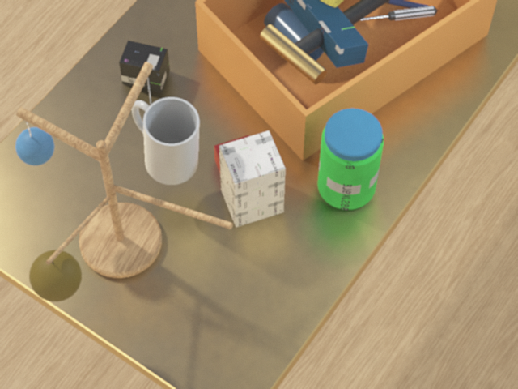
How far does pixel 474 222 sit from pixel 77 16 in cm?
107.9

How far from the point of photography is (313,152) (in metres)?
1.82

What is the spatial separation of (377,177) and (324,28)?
0.23m

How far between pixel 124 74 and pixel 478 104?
54.6 centimetres

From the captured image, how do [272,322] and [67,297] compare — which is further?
[272,322]

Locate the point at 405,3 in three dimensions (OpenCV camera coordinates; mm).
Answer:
(236, -306, 1950)

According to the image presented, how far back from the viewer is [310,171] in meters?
1.81

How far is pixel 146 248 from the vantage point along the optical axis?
1728 millimetres

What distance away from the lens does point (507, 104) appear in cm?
283.7

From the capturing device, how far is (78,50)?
2.91m

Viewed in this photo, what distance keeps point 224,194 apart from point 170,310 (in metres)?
0.19

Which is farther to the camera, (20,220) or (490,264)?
(490,264)

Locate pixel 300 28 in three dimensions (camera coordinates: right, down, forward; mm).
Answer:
(64, -253, 1857)

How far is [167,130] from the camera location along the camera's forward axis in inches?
67.55

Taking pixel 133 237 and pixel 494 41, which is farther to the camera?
pixel 494 41

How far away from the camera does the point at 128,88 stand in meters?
1.88

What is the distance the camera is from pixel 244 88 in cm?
184.8

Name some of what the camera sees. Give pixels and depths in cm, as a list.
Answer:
- pen (406, 4): 195.0 cm
- hammer (312, 41): 177.1 cm
